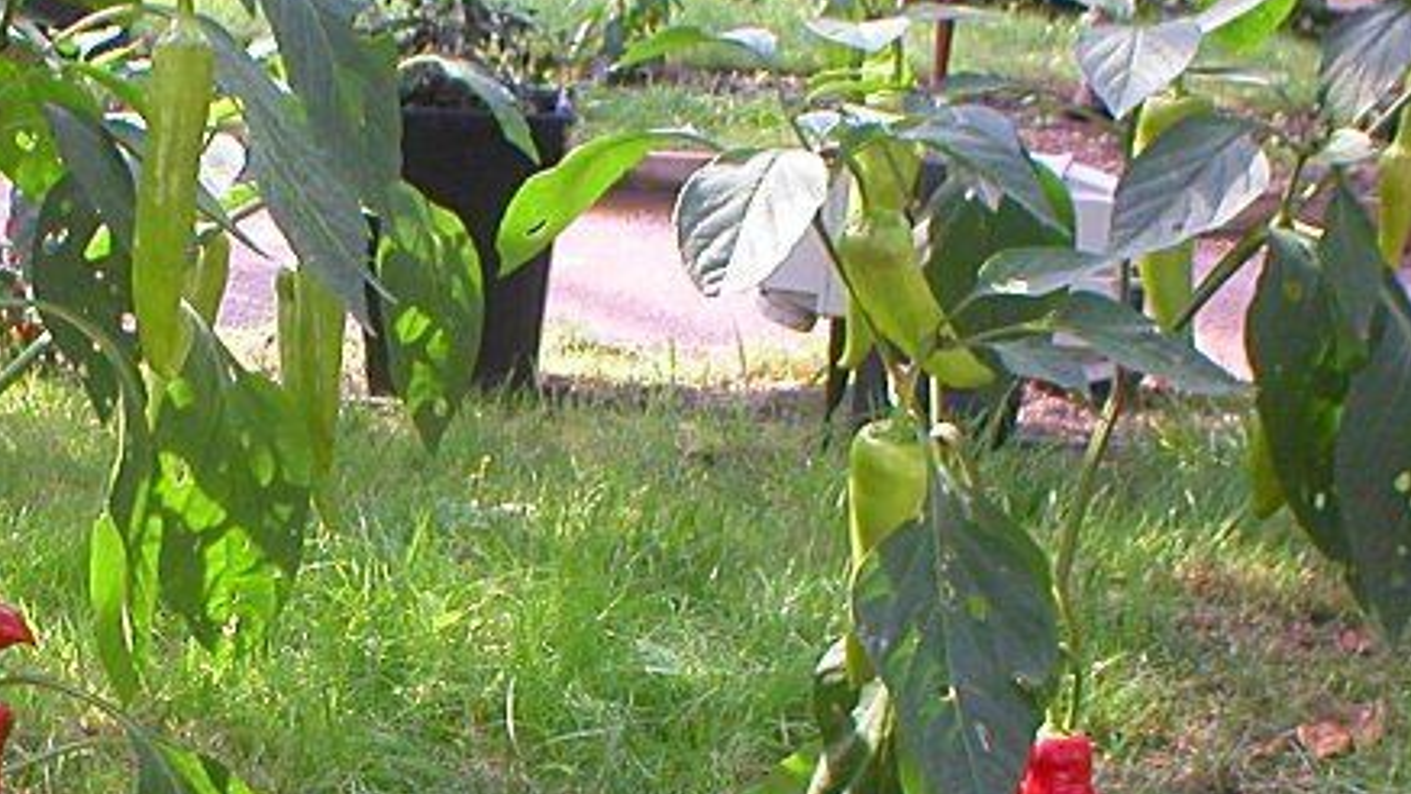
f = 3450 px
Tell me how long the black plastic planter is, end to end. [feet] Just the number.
0.8
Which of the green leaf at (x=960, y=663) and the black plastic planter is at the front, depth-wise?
green leaf
